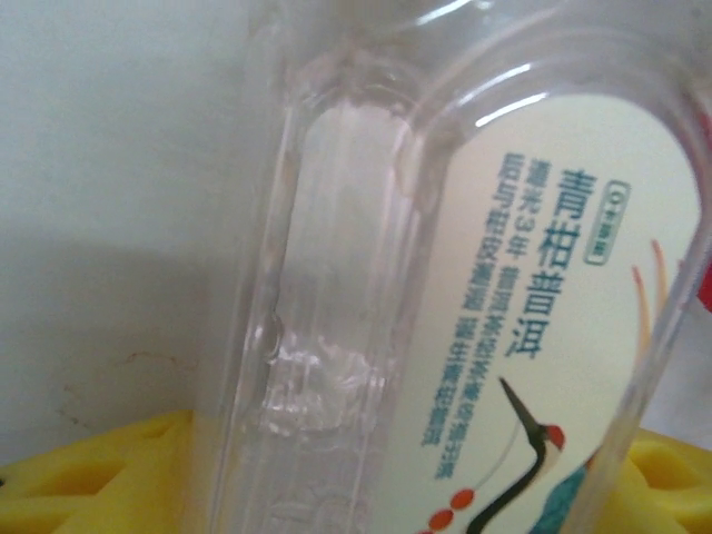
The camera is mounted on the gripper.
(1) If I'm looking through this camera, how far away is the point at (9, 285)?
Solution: About 7.5 centimeters from the camera.
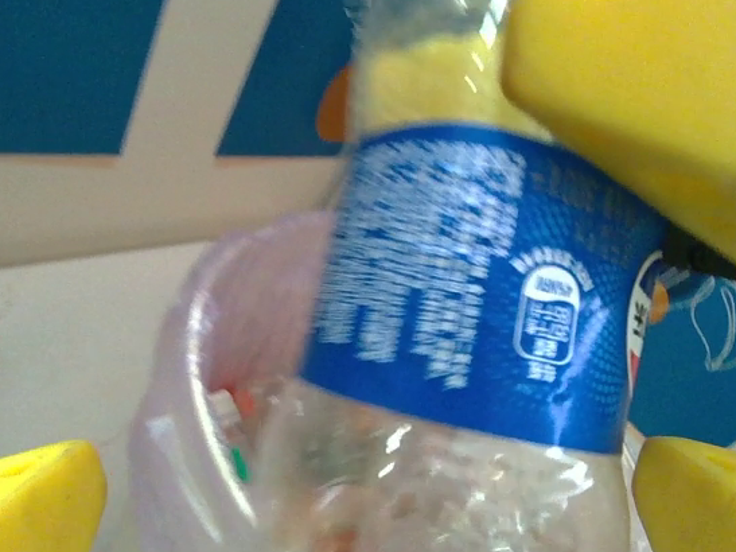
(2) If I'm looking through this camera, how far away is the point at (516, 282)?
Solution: About 7.1 centimeters from the camera.
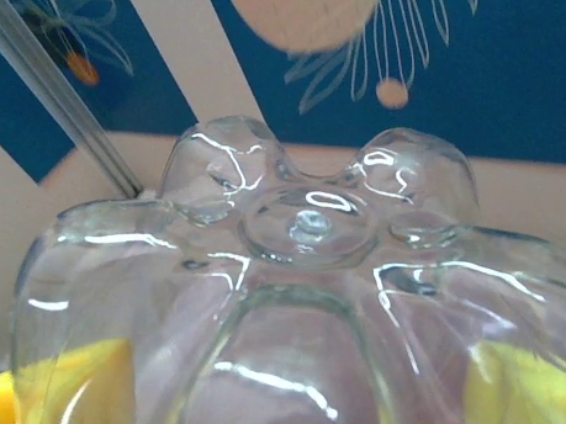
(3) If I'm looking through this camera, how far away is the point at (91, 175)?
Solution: About 90.8 centimeters from the camera.
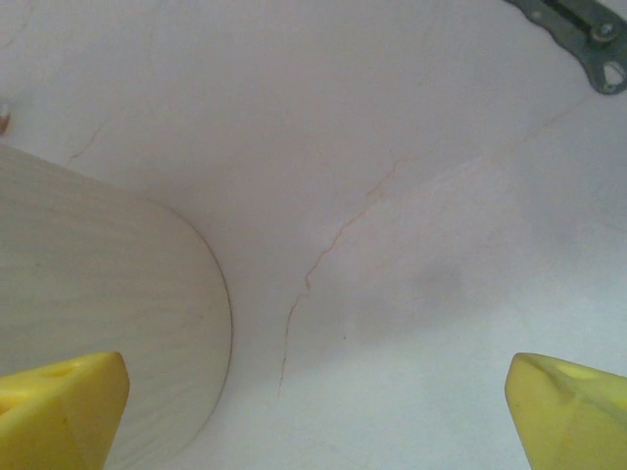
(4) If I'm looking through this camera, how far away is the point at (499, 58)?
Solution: About 25.0 centimeters from the camera.
